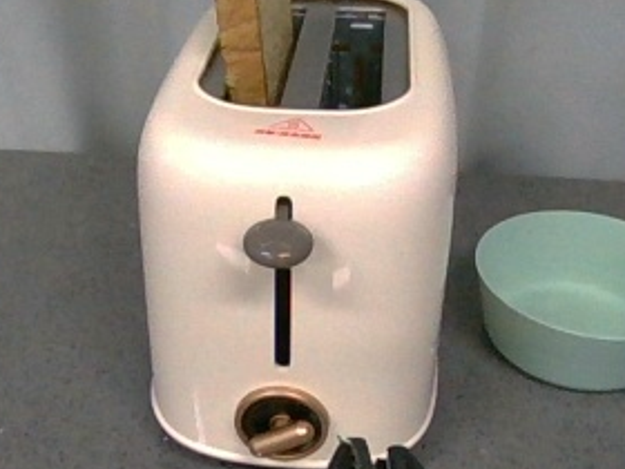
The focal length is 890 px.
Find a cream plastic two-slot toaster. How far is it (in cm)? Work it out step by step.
Location: (295, 219)
Opposite edges: (141, 227), (449, 227)
Span in the image = 449 - 141 = 308 px
Physical span ≈ 11.9 cm
Distance = focal length · physical span / span in the image = 890 · 11.9 / 308 = 34.4 cm
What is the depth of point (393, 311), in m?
0.342
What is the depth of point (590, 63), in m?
0.614
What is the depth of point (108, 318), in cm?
50.7
